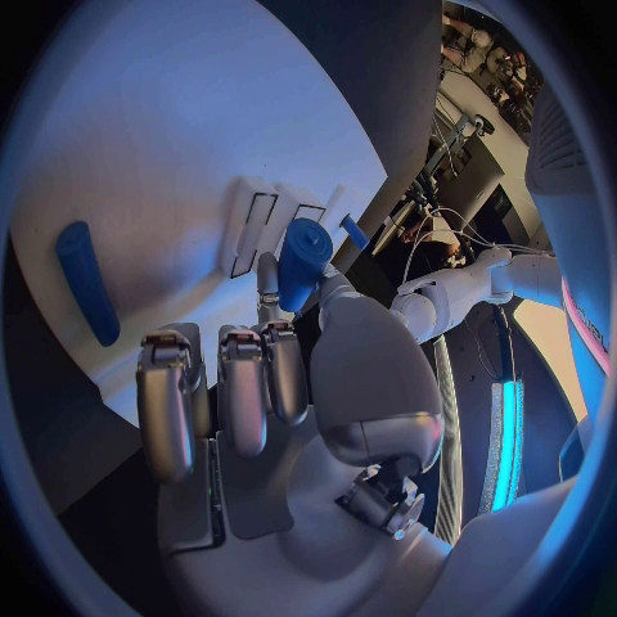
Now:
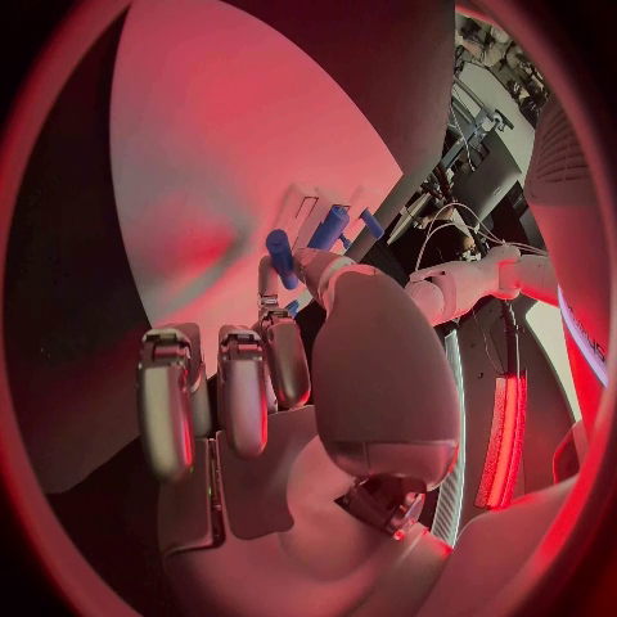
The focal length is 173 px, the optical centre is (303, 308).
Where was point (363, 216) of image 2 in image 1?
[344, 224]
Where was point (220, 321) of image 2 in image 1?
hidden
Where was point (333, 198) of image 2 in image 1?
[302, 198]
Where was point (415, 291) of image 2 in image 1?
[405, 305]
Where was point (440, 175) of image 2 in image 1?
[424, 181]
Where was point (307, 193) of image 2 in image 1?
[260, 189]
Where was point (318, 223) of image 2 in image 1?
[284, 228]
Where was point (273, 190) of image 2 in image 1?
[211, 186]
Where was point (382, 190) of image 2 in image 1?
[365, 194]
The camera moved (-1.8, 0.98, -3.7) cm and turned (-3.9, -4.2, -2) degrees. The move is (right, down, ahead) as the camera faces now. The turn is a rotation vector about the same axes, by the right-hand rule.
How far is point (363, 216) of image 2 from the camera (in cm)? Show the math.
Same point in image 1: (344, 224)
Lens distortion: too large to triangulate
Estimated depth ≈ 24.7 cm
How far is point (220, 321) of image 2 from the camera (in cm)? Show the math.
Same point in image 1: hidden, so can't triangulate
Estimated depth ≈ 19.0 cm
